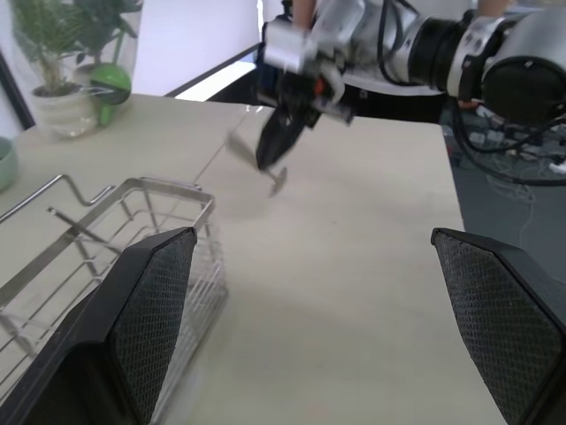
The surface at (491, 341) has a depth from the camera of 7.5 centimetres.
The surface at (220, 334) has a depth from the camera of 32.7 centimetres.
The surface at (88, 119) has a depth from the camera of 64.8 centimetres.
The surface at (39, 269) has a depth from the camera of 23.8 centimetres.
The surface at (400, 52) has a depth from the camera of 31.6 centimetres.
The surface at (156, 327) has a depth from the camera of 7.3 centimetres.
